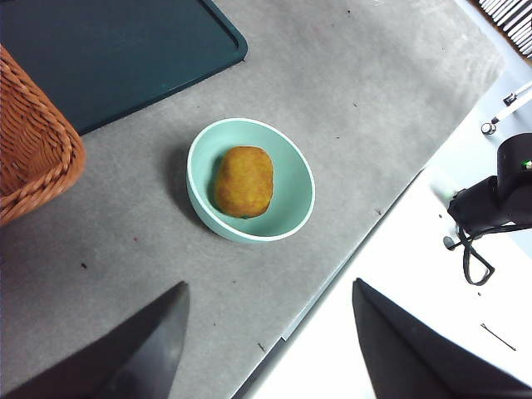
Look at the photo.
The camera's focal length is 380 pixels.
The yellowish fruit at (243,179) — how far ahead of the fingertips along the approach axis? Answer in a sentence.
Along the gripper's pointing direction, the yellowish fruit at (243,179) lies ahead of the fingertips by 21.6 cm.
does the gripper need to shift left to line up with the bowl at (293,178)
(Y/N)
N
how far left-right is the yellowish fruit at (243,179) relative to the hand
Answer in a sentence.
The arm's lateral step to align the jaws with the yellowish fruit at (243,179) is 2.7 cm left.
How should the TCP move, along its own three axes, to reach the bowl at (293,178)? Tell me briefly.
Move 2.0 cm right, 4.0 cm down and 25.5 cm forward.
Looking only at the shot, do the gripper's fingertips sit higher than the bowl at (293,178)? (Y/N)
N.
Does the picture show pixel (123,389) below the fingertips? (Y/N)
Y.
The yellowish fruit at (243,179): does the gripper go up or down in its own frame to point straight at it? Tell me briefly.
Move the gripper down.
